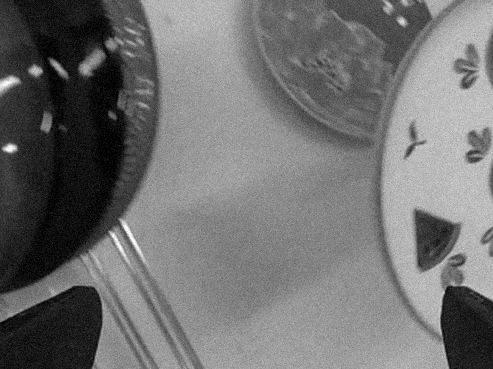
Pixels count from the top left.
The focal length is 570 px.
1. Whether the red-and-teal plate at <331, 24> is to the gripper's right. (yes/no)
Yes
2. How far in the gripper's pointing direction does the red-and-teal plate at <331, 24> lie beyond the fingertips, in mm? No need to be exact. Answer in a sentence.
The approach depth from the fingertips to the red-and-teal plate at <331, 24> is about 416 millimeters.
